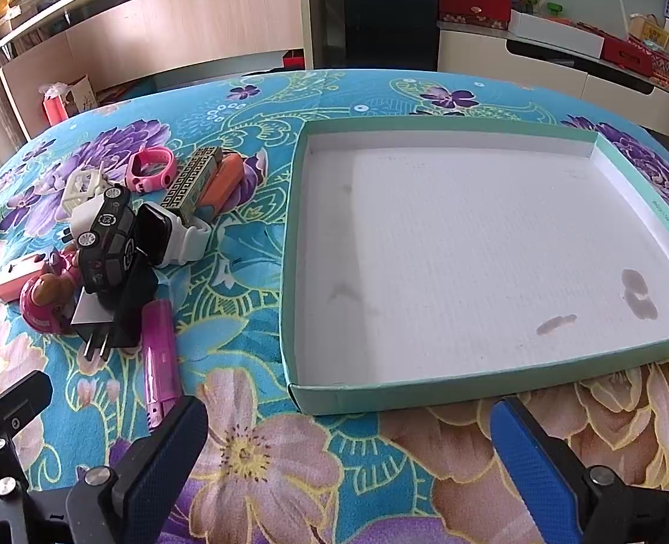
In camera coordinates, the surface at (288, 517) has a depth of 12 cm.
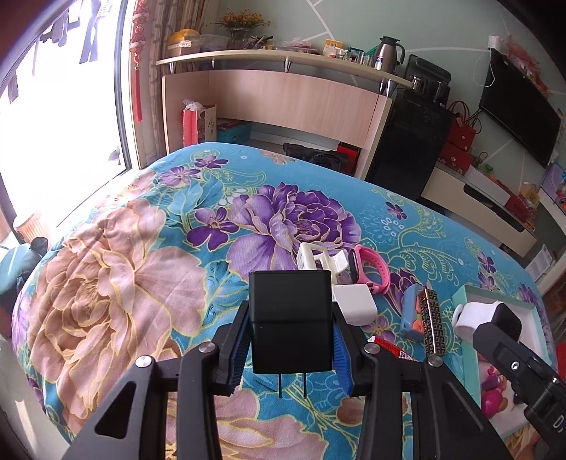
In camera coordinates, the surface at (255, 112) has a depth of 130 cm.
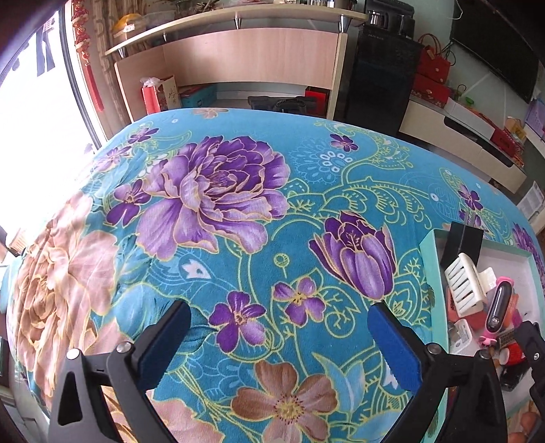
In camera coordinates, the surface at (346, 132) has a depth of 31 cm.
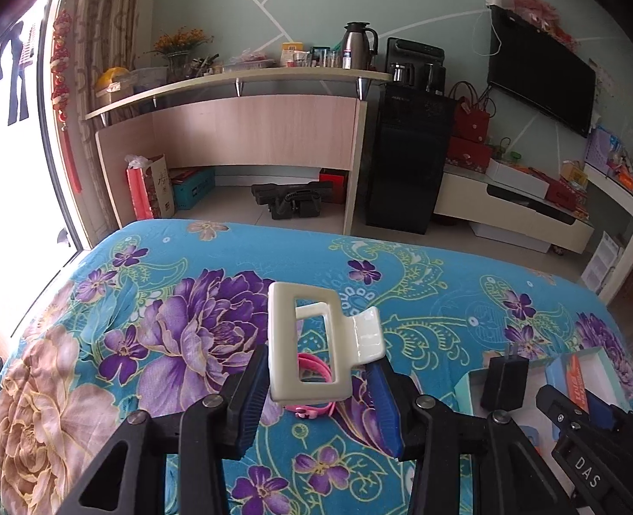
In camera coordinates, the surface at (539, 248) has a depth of 127 cm.
